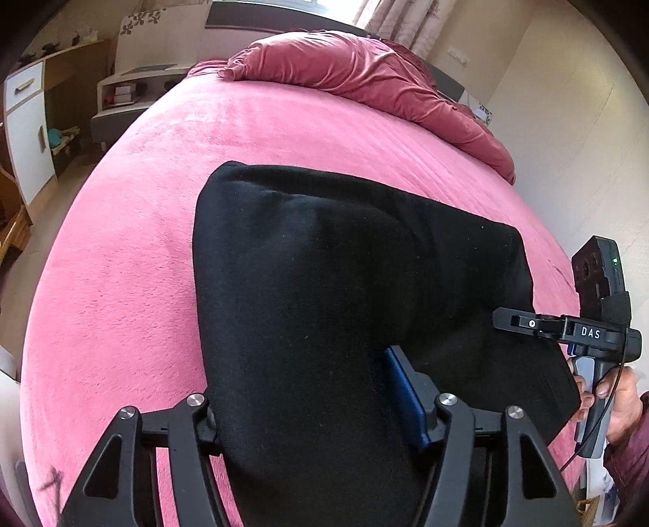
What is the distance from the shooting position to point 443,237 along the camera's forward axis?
154 mm

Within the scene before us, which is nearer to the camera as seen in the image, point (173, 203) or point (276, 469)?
point (276, 469)

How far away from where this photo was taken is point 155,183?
0.704ft

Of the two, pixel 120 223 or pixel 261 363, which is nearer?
pixel 261 363

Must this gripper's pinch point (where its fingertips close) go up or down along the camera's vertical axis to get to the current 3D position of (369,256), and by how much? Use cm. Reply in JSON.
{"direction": "up", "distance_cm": 4.8}

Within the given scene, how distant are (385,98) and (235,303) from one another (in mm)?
991

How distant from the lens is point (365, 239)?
12.7 centimetres

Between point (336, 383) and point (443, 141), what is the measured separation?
1090 mm

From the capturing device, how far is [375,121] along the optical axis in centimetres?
60.7

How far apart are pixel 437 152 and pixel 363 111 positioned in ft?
0.87

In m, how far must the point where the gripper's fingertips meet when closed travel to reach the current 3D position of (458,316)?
0.10

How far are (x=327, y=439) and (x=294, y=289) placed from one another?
2.34 inches

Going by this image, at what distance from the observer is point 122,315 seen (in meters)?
0.14

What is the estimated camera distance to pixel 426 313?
134 millimetres

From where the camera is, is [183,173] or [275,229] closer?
[275,229]

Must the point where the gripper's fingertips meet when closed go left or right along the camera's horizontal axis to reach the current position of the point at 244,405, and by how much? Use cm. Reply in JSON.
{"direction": "left", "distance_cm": 2.4}

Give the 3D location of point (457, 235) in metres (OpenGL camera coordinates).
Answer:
(0.101, 0.033, -0.158)

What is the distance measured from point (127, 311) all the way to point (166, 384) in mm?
61

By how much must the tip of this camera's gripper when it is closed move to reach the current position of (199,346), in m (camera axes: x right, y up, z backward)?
(-0.075, -0.007, -0.014)

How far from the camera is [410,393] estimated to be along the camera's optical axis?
0.08 m

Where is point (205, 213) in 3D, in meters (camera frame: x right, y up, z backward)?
(-0.058, 0.035, -0.117)

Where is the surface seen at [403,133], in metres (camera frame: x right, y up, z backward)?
(0.259, 0.442, -0.621)

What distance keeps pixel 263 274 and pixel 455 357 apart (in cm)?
12.5

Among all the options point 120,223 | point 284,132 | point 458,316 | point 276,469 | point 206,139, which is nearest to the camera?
point 276,469

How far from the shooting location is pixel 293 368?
0.09 metres

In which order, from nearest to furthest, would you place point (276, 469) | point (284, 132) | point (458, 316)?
point (276, 469) → point (458, 316) → point (284, 132)

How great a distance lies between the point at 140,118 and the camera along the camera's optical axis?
0.31 meters
